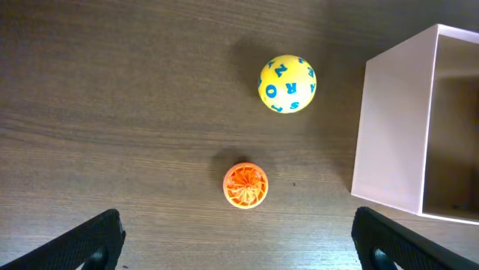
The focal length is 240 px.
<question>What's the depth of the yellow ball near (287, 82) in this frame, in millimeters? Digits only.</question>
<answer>253</answer>
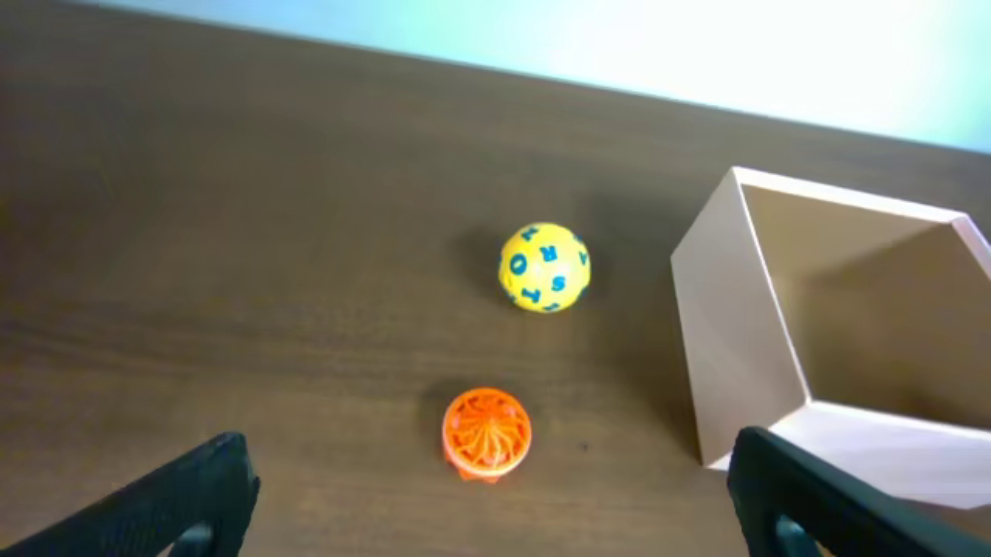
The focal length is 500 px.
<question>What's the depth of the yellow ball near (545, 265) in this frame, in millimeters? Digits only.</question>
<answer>334</answer>
